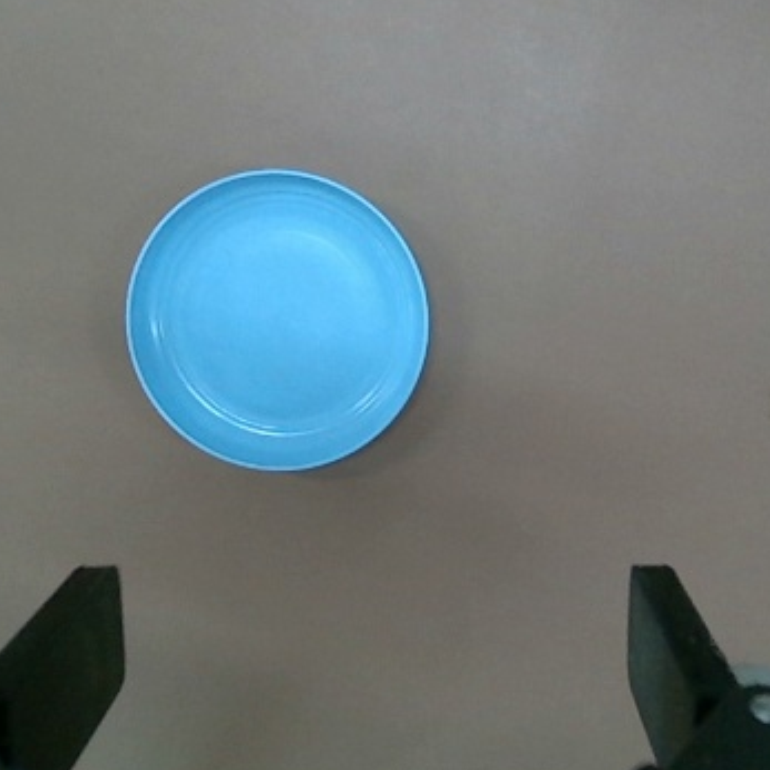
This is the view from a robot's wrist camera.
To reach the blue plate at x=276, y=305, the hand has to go left.
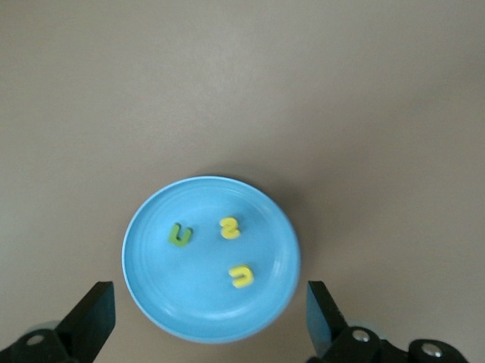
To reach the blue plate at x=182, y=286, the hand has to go left.
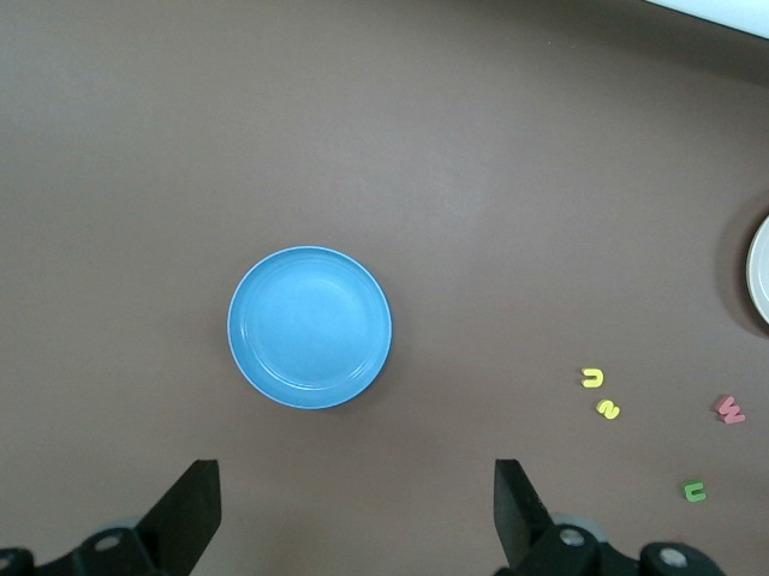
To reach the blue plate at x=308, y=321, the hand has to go left.
